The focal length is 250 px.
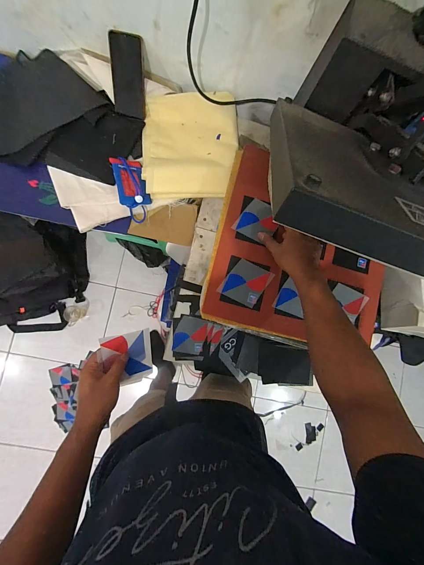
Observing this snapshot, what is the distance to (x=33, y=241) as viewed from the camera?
42.15 inches

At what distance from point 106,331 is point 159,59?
3.437 ft

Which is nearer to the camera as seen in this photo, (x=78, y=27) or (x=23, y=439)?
(x=78, y=27)

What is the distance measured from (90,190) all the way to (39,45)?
39.1 cm

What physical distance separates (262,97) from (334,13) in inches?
8.79

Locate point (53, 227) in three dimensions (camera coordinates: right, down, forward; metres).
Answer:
(-0.698, -0.243, 1.100)

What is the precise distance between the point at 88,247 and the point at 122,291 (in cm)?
26.8

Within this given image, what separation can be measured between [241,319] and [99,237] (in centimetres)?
95.2

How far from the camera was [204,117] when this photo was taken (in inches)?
25.66

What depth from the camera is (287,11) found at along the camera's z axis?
1.528 ft

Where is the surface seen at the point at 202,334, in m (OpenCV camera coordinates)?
(-0.026, 0.135, 0.648)

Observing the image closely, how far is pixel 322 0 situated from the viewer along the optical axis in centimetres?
43.8

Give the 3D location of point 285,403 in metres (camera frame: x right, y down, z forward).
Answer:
(0.372, 0.617, 1.268)

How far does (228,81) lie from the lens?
63.3 centimetres

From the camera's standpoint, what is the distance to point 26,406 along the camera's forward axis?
119.1 centimetres

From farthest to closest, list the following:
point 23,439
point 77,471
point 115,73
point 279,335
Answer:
point 23,439
point 115,73
point 279,335
point 77,471

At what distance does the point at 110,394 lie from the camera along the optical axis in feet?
1.36

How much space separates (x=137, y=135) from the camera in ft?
2.16

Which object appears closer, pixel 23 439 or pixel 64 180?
pixel 64 180

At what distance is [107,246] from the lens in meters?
1.20

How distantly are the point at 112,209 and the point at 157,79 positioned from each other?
1.219ft

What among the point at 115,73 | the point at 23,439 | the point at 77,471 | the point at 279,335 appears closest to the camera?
the point at 77,471

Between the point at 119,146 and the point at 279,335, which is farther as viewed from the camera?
the point at 119,146
